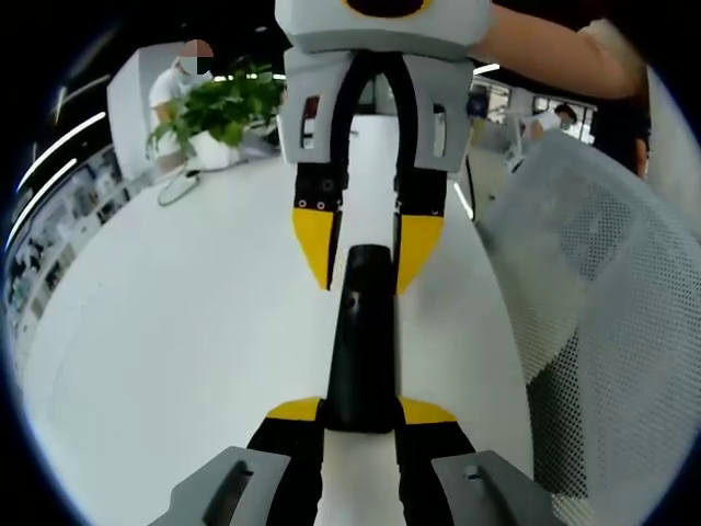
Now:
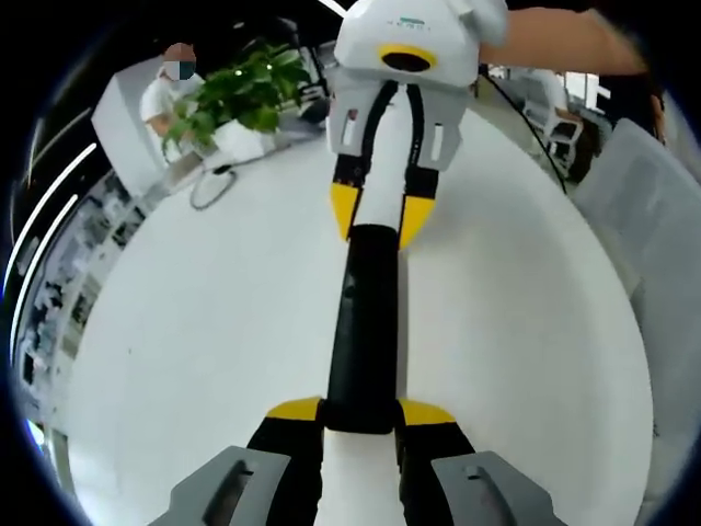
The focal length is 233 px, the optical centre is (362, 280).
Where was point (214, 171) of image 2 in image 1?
[186, 173]
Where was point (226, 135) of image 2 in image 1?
[200, 143]
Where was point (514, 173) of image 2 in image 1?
hidden
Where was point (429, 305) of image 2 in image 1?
[258, 300]
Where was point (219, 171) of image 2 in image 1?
[190, 174]
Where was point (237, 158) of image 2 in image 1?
[206, 165]
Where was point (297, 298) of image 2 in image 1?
[184, 282]
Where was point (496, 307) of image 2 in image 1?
[312, 311]
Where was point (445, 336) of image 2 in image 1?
[255, 326]
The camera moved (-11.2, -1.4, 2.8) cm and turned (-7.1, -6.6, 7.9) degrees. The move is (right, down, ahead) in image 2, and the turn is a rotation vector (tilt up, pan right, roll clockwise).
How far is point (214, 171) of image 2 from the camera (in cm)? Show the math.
Match in image 1: (186, 173)
Lens distortion: too large to triangulate
Depth by eye ~ 53.3 cm
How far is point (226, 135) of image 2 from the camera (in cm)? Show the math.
Match in image 1: (200, 143)
Lens distortion: too large to triangulate
Depth by eye ~ 40.9 cm
